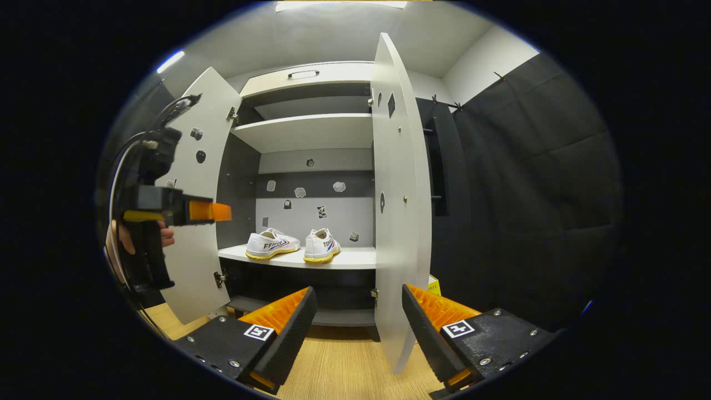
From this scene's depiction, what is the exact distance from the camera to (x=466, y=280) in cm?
82.7

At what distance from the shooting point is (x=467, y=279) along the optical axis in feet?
2.715

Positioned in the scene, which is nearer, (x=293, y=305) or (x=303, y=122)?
(x=293, y=305)

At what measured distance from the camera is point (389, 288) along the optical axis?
25.8cm

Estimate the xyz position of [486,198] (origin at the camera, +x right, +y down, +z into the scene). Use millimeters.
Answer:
(730, -42, 802)

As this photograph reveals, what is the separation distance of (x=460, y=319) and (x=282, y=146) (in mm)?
783

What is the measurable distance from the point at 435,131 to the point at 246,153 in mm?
1054

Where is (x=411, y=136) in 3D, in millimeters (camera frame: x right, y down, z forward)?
(57, -80, 167)

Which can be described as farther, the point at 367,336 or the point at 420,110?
the point at 420,110

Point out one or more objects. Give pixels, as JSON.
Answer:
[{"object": "shoe cabinet", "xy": [311, 72]}]

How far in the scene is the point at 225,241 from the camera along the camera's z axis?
460 millimetres

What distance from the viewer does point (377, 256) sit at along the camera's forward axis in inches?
15.38

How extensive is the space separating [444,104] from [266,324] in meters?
1.491

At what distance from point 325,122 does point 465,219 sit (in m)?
0.902

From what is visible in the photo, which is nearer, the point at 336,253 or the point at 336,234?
the point at 336,253

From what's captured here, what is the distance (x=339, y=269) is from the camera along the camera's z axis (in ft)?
2.133

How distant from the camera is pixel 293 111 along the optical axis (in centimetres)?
63.6

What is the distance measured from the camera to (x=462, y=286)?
82.2cm
